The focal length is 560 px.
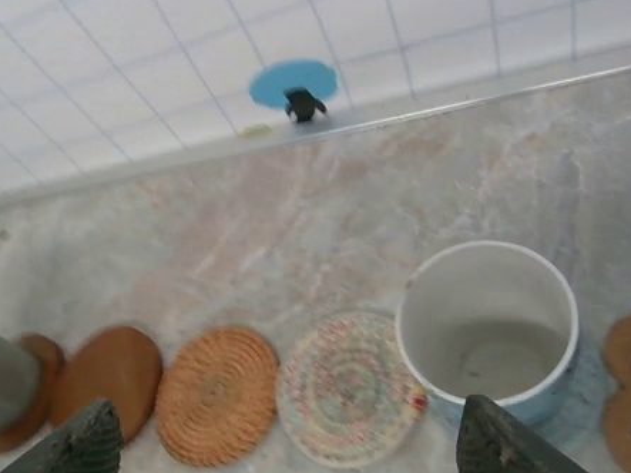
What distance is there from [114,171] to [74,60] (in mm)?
157

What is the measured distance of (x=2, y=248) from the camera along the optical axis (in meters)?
0.640

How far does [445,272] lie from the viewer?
29.3 centimetres

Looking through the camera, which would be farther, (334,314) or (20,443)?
(20,443)

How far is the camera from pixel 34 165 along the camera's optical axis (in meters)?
0.681

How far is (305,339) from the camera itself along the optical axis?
413mm

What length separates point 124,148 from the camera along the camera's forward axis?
0.642 m

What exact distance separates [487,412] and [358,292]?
1.119 feet

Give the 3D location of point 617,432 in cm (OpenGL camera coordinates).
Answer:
(16.3, -10.6, -31.3)

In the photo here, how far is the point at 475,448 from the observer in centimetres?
8.9

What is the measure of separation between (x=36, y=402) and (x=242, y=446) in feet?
0.695

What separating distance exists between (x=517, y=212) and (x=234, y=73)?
29.2 centimetres

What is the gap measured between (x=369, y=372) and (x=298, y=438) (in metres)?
0.065

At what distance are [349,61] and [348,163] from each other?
3.81 inches

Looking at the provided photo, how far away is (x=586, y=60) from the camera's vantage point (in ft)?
1.576

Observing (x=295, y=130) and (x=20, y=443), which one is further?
(x=295, y=130)

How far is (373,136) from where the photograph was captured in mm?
506

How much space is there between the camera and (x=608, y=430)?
1.035 ft

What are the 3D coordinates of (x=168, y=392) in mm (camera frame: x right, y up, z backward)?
(-116, -123, -435)

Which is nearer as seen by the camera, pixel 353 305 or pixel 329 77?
pixel 353 305

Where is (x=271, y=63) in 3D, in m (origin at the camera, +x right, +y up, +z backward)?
(-0.042, 0.163, -0.521)

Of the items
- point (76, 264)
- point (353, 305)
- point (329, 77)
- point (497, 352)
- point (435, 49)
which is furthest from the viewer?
point (76, 264)

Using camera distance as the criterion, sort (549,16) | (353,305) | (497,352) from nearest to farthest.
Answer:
(497,352) < (353,305) < (549,16)
